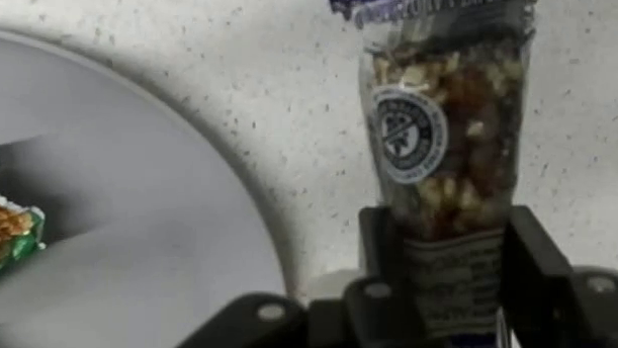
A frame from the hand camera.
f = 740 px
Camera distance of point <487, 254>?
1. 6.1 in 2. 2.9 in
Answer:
1. 6.1 in
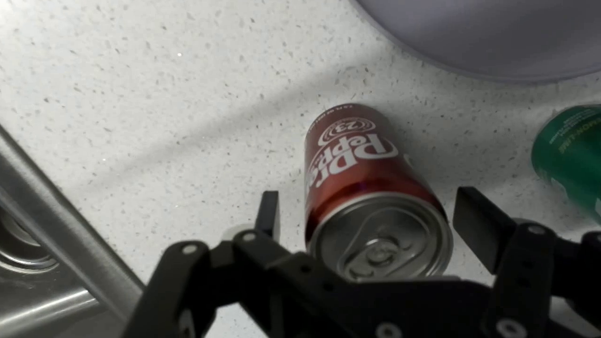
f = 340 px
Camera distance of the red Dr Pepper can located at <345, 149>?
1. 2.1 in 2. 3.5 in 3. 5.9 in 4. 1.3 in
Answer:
3. 5.9 in
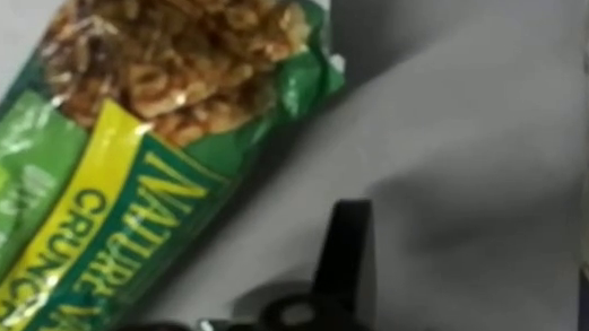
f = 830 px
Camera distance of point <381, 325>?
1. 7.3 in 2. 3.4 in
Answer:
1. 7.3 in
